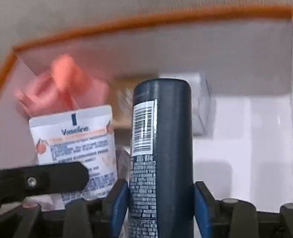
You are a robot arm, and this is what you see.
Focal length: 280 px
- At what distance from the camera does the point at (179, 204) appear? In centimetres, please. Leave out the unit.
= 11.8
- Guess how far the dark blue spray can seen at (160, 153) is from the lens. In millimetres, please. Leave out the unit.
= 124
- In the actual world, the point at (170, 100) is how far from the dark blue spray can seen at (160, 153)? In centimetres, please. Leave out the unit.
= 2.5
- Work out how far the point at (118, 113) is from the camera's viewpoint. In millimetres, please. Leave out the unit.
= 284
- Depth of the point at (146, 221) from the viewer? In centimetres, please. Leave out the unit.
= 11.8
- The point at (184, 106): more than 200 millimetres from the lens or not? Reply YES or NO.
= NO
